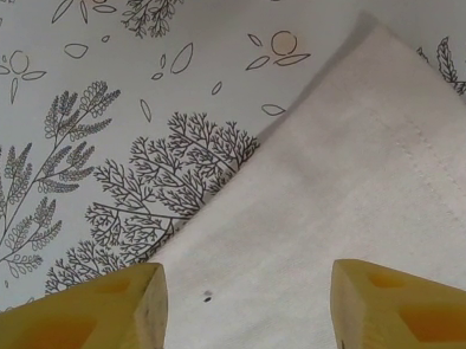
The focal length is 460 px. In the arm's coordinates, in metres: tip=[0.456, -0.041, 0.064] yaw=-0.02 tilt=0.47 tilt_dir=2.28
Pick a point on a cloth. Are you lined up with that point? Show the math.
Cloth: pixel (383, 172)
Spot straight below the gripper: (297, 210)
Error right in the picture ~ 0.025 m
Error up in the picture ~ 0.012 m
Picture right, in the arm's axes = (cos(yaw), sin(yaw)) = (cos(-0.02), sin(-0.02)) = (1.000, -0.020)
Picture up, in the arm's axes = (-sin(yaw), cos(yaw)) = (0.020, 1.000)
Move = error right * picture right + error up * picture up = 0.025 * (1.000, -0.020) + 0.012 * (0.020, 1.000) = (0.025, 0.011) m
Target = tip + move = (0.456, -0.041) + (0.025, 0.011) = (0.481, -0.030) m
Distance to move = sqrt(0.025**2 + 0.011**2) = 0.027 m
Lined up (within 0.02 m)? 0.027 >= 0.02, so no
